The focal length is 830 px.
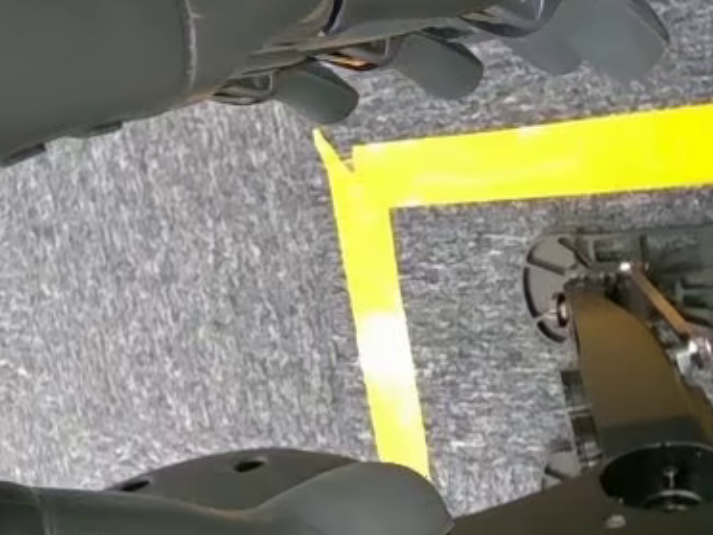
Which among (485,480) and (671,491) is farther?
(485,480)

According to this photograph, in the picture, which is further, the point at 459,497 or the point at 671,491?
the point at 459,497

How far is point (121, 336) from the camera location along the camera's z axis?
1.086 m

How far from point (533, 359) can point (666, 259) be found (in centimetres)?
16.9

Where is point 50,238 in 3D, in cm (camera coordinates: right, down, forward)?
(-38.7, -3.7, 110.5)

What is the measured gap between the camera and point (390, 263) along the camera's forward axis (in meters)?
0.818

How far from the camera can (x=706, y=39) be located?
0.599 meters

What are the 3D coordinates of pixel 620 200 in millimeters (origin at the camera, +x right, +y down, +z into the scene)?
(220, -56, 668)

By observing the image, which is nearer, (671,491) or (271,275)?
(671,491)

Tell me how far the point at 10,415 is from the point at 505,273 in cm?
85.2

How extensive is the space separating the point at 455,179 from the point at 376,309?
0.170 meters

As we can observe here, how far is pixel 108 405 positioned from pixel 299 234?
1.413ft

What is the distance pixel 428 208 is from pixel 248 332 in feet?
0.972

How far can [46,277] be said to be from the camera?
1.131 metres

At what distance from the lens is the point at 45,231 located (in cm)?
110.6

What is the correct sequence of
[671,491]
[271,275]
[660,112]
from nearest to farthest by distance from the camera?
1. [671,491]
2. [660,112]
3. [271,275]

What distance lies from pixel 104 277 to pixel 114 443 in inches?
9.54

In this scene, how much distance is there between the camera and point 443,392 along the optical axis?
0.828 metres

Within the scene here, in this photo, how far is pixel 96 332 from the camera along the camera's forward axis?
1.109 meters

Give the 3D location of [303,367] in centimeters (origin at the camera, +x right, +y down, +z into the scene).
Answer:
(-5.5, 11.1, 93.2)

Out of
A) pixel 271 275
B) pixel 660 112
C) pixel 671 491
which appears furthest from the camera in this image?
pixel 271 275

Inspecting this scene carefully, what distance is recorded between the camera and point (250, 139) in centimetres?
88.4

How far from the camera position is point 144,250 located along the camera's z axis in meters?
1.018
